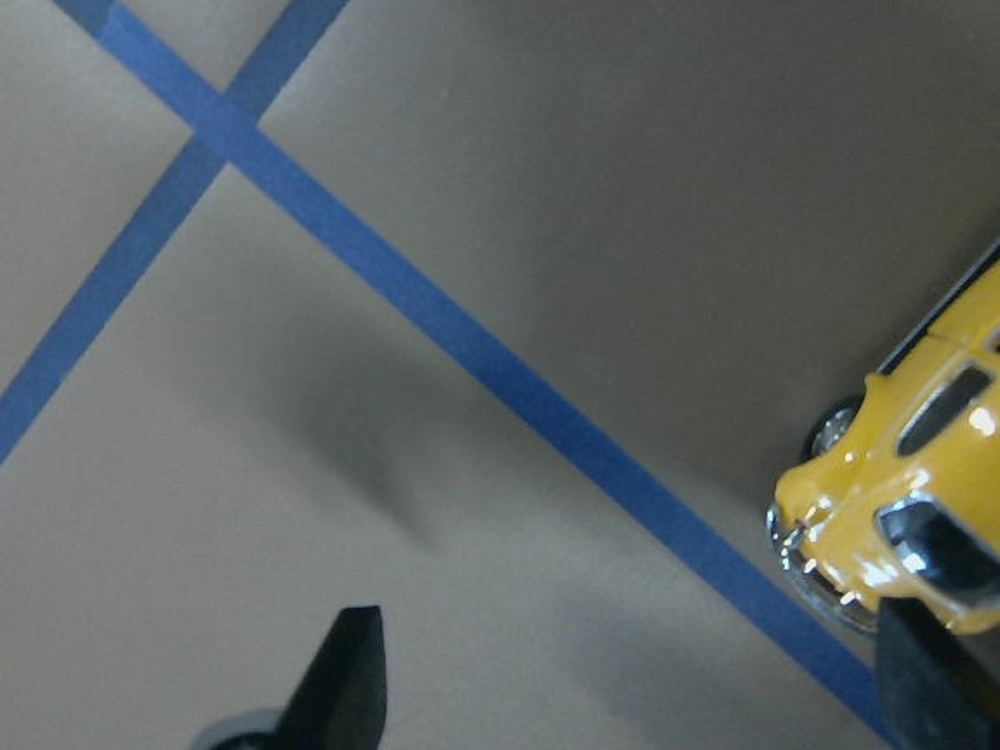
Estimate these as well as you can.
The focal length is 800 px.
> What planar move lines the claw up with the yellow beetle car, no forward motion? I need it in mm. No need to be exact.
right by 54 mm; up by 34 mm
